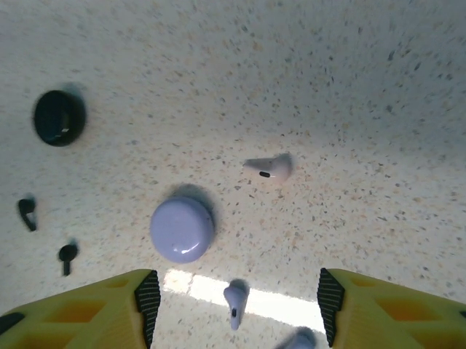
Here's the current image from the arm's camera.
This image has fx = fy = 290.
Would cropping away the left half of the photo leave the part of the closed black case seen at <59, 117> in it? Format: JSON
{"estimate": "no"}
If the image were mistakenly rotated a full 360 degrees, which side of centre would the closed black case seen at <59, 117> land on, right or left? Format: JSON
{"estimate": "left"}
